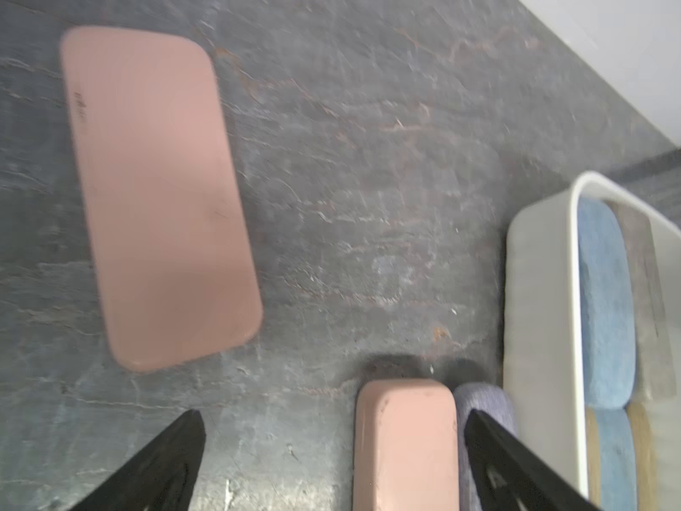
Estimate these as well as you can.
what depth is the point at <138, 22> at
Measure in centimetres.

It's roughly 18 centimetres from the lens.

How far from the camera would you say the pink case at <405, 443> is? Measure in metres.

That's 0.18 metres.

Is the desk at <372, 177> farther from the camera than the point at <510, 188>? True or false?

false

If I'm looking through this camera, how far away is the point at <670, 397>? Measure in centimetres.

Roughly 25 centimetres.

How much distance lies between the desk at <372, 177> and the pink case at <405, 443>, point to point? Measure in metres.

I'd say 0.18 metres.

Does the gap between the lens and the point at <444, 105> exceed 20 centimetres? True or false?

true

